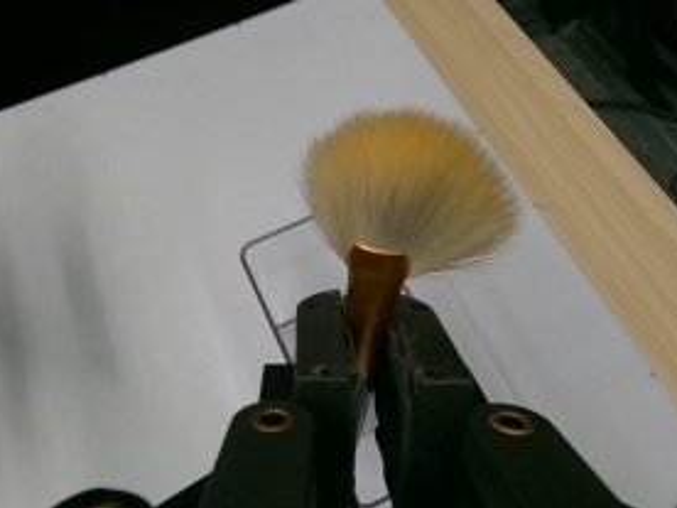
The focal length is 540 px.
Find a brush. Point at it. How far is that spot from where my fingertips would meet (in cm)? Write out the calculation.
Where the fingertips would meet: pixel (348, 326), depth ≈ 11.2 cm
Brush: pixel (408, 200), depth ≈ 8.1 cm
Ahead = object depth - fingertip depth = 8.1 - 11.2 = -3.1 cm
Right of the fingertips ≈ 0.7 cm
Down from the fingertips ≈ -2.1 cm
Distance = √(ahead² + right² + down²) = √((-3.1)² + 0.7² + (-2.1)²) = 3.8 cm
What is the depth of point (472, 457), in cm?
6.7
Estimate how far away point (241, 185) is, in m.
0.395
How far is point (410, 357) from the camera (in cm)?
8.0
